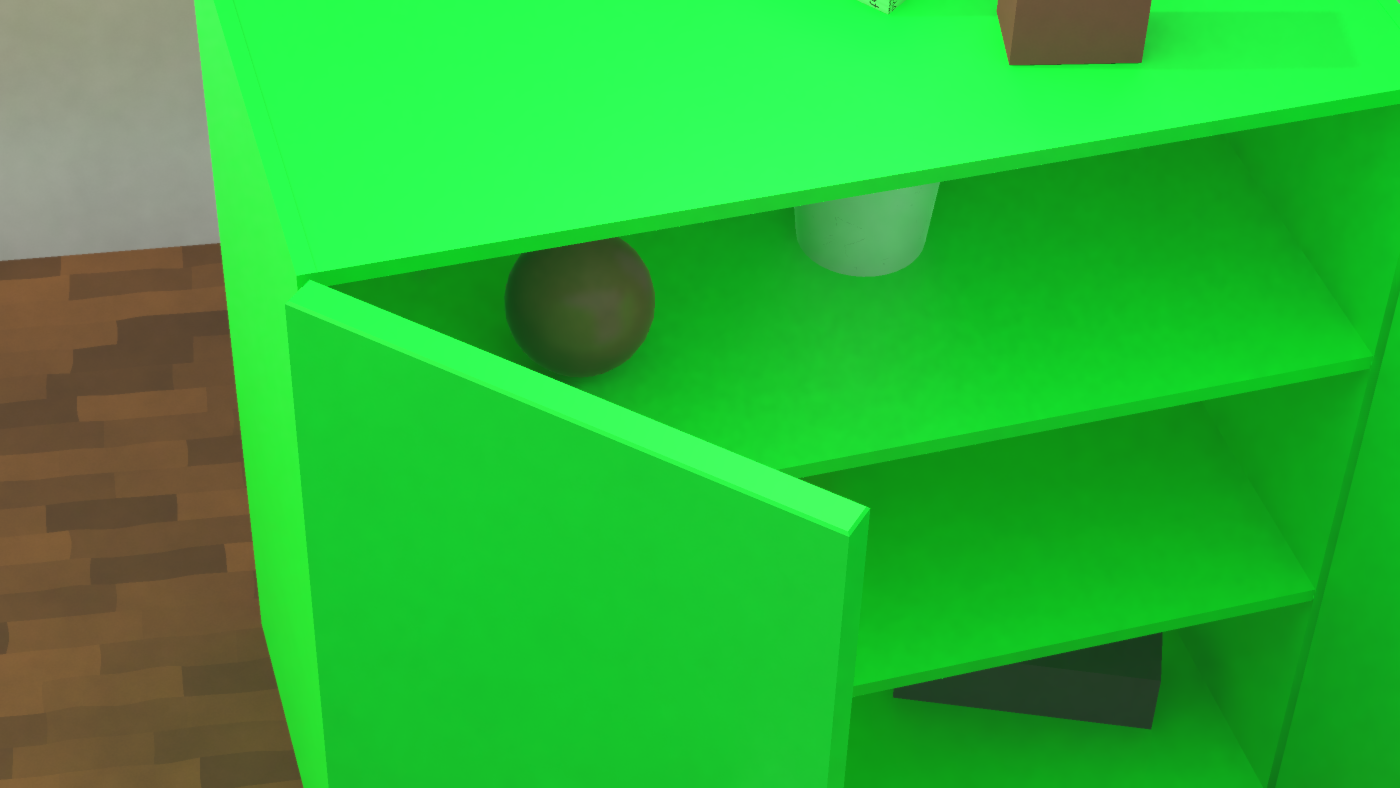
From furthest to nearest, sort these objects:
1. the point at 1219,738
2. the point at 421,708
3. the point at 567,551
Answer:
the point at 1219,738
the point at 421,708
the point at 567,551

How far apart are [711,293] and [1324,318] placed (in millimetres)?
240

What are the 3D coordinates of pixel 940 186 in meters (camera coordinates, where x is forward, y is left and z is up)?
(1.219, -0.099, 0.085)

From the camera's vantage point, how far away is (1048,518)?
1268 mm

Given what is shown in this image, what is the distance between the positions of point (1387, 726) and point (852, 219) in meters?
0.299

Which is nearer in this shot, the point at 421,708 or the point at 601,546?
the point at 601,546

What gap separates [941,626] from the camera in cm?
122.1

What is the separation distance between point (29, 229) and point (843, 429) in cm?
73.5

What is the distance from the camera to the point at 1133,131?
40.75 inches

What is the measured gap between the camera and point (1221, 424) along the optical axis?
1307mm

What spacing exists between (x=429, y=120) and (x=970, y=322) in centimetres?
24.7

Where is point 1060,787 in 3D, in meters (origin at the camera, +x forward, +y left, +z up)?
(1.331, -0.161, -0.176)

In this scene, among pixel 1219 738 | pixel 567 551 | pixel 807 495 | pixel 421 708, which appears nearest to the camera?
pixel 807 495

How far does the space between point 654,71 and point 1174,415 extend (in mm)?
369

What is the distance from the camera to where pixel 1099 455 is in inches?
51.05

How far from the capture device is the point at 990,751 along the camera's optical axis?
134.5 cm

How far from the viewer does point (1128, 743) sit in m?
1.351

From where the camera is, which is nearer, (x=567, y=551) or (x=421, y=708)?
(x=567, y=551)

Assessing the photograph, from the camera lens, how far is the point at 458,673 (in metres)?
1.037

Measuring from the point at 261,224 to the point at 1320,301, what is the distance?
419 mm

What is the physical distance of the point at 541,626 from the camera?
3.265ft

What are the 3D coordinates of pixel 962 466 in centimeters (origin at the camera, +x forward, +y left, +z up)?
(128.9, -11.4, -3.1)
